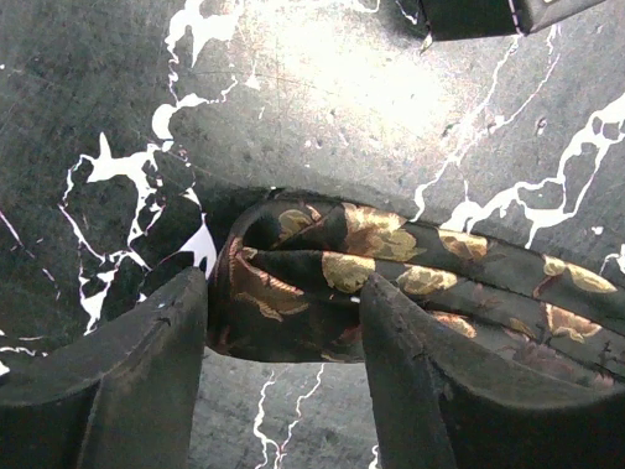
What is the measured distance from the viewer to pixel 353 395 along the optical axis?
0.645 ft

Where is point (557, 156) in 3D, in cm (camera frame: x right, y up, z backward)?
(8.5, 2.7, -18.8)

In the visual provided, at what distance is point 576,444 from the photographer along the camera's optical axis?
0.045 m

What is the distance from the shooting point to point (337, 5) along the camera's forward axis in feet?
0.510

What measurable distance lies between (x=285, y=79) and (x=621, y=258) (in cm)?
14.6

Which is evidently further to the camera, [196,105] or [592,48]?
[592,48]

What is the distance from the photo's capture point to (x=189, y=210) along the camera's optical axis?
16.3cm

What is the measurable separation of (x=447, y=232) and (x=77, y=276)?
0.117 m

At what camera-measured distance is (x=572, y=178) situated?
19.2 centimetres

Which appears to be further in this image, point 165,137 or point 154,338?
point 165,137

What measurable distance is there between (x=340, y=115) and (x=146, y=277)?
0.258 ft

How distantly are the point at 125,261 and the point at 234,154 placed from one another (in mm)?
47

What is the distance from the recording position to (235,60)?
0.502 feet

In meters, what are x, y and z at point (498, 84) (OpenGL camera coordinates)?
(0.060, 0.049, -0.175)

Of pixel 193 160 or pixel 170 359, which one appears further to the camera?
pixel 193 160

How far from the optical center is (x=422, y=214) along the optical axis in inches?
7.16

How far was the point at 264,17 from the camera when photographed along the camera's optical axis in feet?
0.497

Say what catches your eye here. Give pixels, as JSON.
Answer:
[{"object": "tie", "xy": [417, 283]}]
